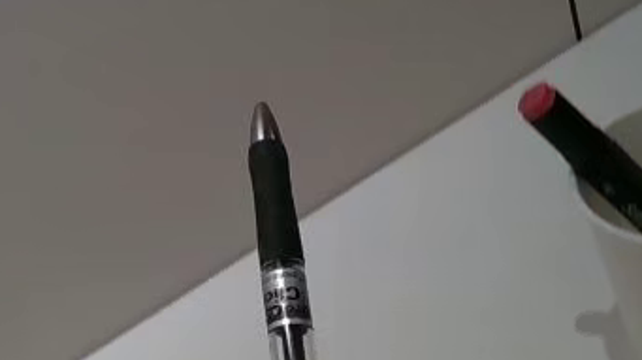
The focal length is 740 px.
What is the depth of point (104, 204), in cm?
45.7
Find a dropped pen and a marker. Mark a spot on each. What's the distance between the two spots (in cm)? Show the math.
Dropped pen: at (279, 245), depth ≈ 19.1 cm
Marker: at (593, 153), depth ≈ 26.0 cm
Difference in the image plane ≈ 11.5 cm
Depth difference = 26.0 - 19.1 = 6.9 cm
Total distance = √(difference in the image plane² + depth difference²) = √(11.5² + 6.9²) = 13.4 cm
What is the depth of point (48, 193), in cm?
44.1
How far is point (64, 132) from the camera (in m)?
0.430
